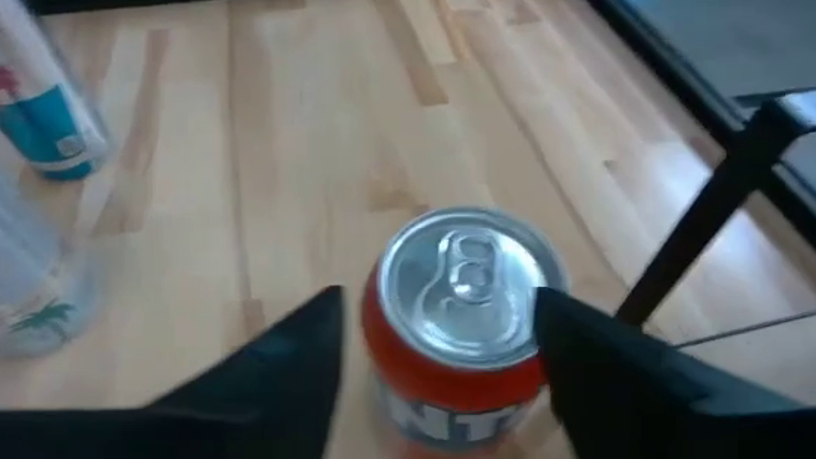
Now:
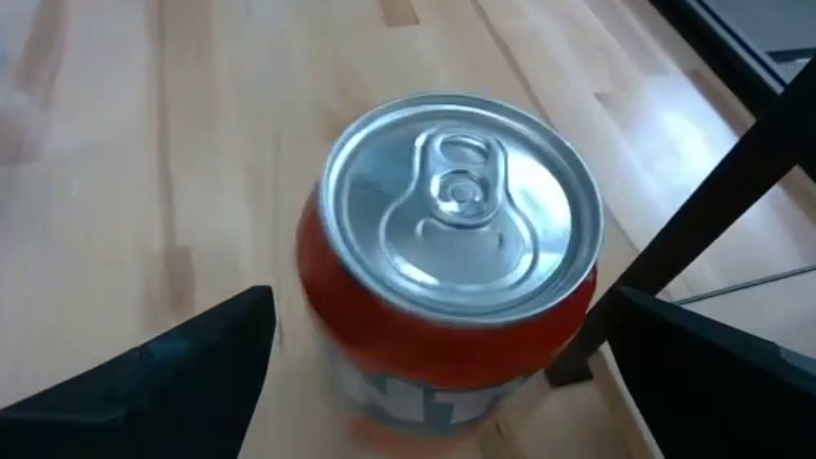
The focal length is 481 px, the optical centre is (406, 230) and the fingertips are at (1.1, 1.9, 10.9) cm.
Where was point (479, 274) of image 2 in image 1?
[483, 334]
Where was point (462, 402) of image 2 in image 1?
[475, 423]
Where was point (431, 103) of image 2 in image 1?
[452, 212]
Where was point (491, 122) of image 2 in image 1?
[495, 226]
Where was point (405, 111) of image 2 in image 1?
[434, 218]
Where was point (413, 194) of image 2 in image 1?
[440, 280]
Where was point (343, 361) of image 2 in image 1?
[392, 393]
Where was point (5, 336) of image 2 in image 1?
[125, 370]
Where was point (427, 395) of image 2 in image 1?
[450, 417]
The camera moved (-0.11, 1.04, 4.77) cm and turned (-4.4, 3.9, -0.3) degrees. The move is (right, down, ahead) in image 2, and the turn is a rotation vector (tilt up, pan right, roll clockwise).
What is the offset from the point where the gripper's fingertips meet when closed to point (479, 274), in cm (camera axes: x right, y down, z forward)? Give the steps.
Same point in image 1: (483, 334)
Lens distortion: small
Without the rotation = (483, 334) rotated by (4.4, -3.9, 0.3) degrees = (448, 295)
Parallax in x = 448 - 479 = -31 px
Pixels from centre = 448 - 406 = 42 px
Depth = (focal length * move right - pixels from centre * move ahead) / parallax = (481 * (-0.11) - 42 * 4.77) / (-31) = (-52.91 - 200.34) / (-31) = -253.25 / (-31) = 8.2 cm
Right of the camera = (x - centre x) * depth / focal length = (479 - 406) * 8.2 / 481 = 1.2 cm
Down from the camera = (y - centre y) * depth / focal length = (274 - 230) * 8.2 / 481 = 0.8 cm
Offset = (right, down, depth) - fingertips = (1.2, 0.8, 8.2) - (1.1, 1.9, 10.9) = (0.1, -1.1, -2.7) cm
Is that point where the fingertips would close? no
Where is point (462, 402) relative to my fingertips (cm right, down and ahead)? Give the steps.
Same point in image 1: (475, 423)
Lens distortion: small
Without the rotation = (475, 423) rotated by (4.4, -3.9, 0.3) degrees = (440, 380)
Parallax in x = 440 - 462 = -22 px
Pixels from centre = 440 - 406 = 34 px
Depth = (focal length * move right - pixels from centre * move ahead) / parallax = (481 * (-0.11) - 34 * 4.77) / (-22) = (-52.91 - 162.18) / (-22) = -215.09 / (-22) = 9.8 cm
Right of the camera = (x - centre x) * depth / focal length = (462 - 406) * 9.8 / 481 = 1.1 cm
Down from the camera = (y - centre y) * depth / focal length = (402 - 230) * 9.8 / 481 = 3.5 cm
Offset = (right, down, depth) - fingertips = (1.1, 3.5, 9.8) - (1.1, 1.9, 10.9) = (0.0, 1.6, -1.1) cm
Is that point where the fingertips would close? maybe
